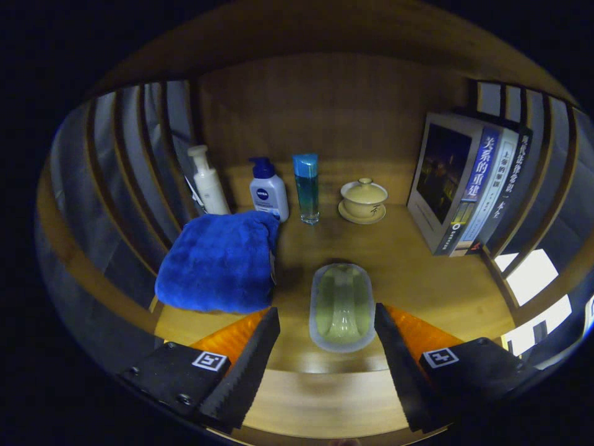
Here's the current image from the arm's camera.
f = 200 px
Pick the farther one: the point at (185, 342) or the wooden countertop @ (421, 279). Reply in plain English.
The wooden countertop @ (421, 279) is more distant.

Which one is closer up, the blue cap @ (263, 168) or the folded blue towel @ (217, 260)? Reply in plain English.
The folded blue towel is in front.

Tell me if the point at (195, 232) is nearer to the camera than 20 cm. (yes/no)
no

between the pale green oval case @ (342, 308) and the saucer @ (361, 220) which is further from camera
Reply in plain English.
The saucer lies farther out.

